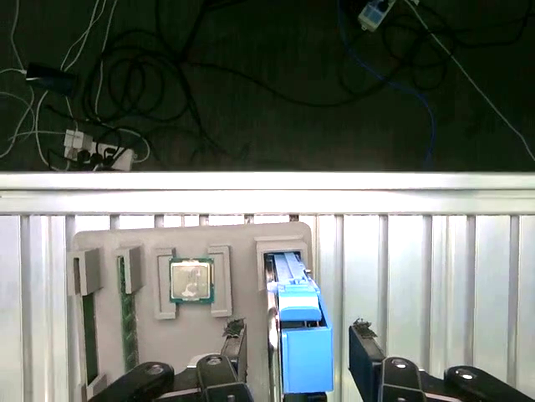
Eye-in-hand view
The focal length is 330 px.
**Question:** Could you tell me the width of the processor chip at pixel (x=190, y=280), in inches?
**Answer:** 1.4

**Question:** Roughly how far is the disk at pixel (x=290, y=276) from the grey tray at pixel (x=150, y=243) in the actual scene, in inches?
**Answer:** 6.1

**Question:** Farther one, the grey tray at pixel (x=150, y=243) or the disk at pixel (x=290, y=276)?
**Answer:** grey tray

